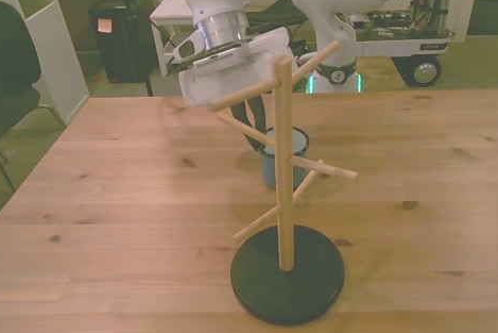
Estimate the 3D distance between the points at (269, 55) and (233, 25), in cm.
7.4
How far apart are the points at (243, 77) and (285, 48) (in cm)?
8.2
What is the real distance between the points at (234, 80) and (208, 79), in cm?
4.5
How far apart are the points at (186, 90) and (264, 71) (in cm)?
14.3
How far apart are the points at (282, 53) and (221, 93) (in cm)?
12.4
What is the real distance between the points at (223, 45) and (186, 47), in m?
0.065
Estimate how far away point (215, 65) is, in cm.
68.7
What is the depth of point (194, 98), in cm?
70.4
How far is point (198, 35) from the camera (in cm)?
66.1
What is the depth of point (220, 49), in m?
0.665
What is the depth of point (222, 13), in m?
0.645
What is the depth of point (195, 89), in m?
0.701
